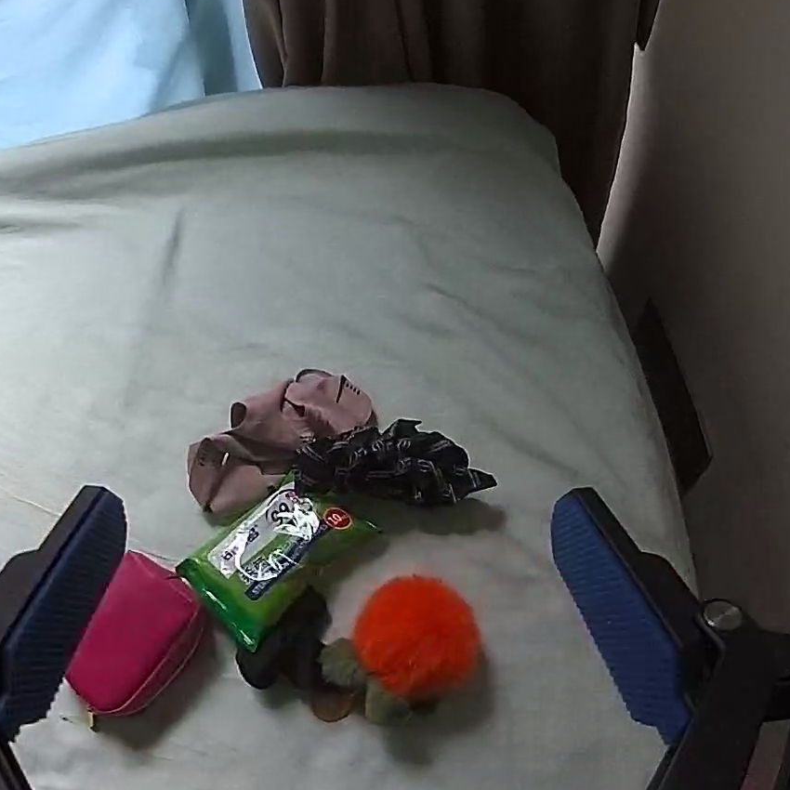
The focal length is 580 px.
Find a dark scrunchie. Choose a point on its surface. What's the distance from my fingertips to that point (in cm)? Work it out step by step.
Where the fingertips would meet: at (339, 492), depth ≈ 12.9 cm
Dark scrunchie: at (394, 464), depth ≈ 34.4 cm
Forward = object depth − fingertip depth = 34.4 − 12.9 = 21.5 cm
Right of the fingertips ≈ 3.5 cm
Down from the fingertips ≈ 4.3 cm
Straight-line distance = √(forward² + right² + down²) = √(21.5² + 3.5² + 4.3²) = 22.2 cm
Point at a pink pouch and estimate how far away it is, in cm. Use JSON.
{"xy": [138, 626], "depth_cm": 28.6}
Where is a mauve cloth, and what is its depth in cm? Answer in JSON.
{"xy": [278, 436], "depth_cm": 37.0}
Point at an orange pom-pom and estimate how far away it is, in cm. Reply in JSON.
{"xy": [417, 636], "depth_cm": 25.7}
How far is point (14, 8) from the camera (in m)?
0.75
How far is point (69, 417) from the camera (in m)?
0.42
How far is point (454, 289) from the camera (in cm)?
46.3
